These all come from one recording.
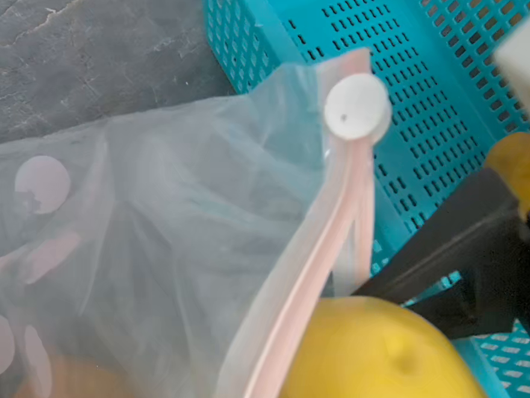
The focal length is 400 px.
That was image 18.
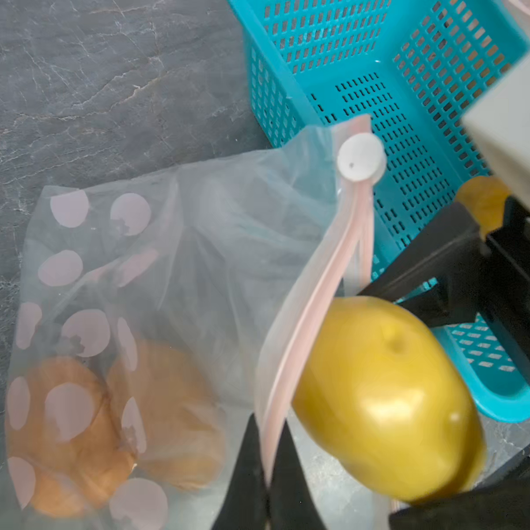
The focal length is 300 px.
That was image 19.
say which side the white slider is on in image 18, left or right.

right

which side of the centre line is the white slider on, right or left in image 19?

right

